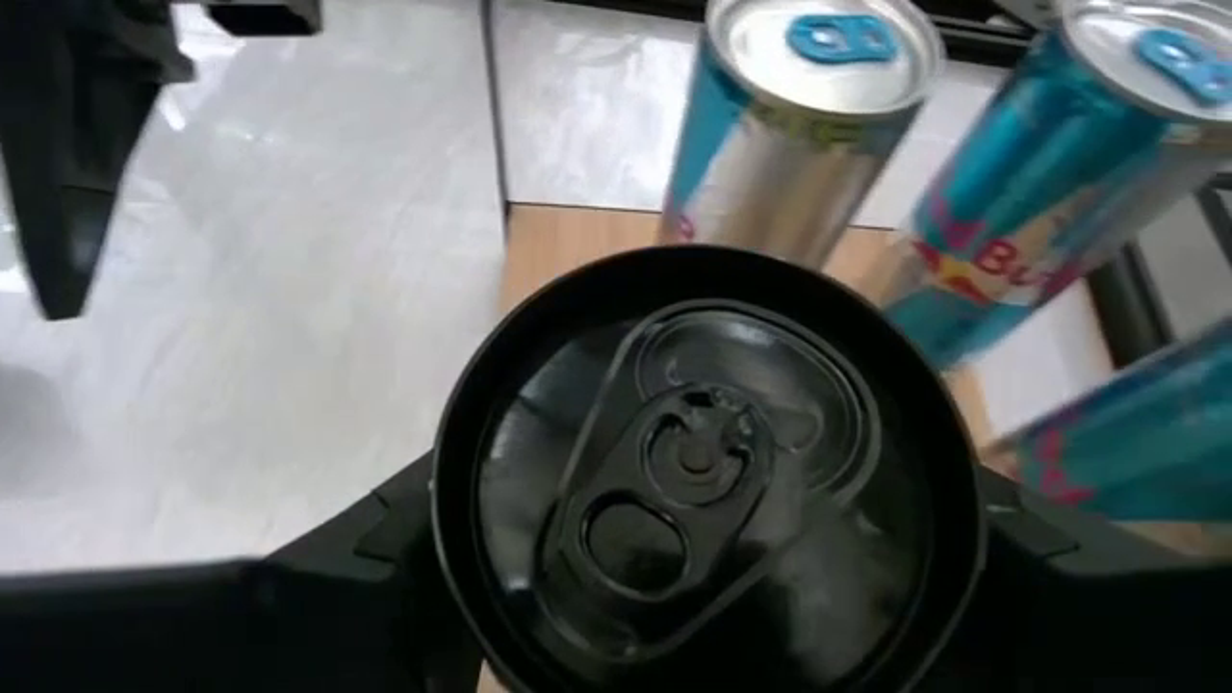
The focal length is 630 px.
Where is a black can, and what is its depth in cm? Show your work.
Location: (707, 518)
Edge pixels: (435, 470), (972, 467)
Size in the image = sqrt((972 - 435)**2 + (470 - 467)**2) = 537 px
True size ~ 6.0 cm
Distance from the camera = focal length * true size / size in the image = 630 * 6.0 / 537 = 7.0 cm
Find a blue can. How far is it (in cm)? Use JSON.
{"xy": [1123, 455], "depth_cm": 13.3}
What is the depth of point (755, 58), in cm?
13.3
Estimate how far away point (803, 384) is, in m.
0.073
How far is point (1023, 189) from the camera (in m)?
0.162
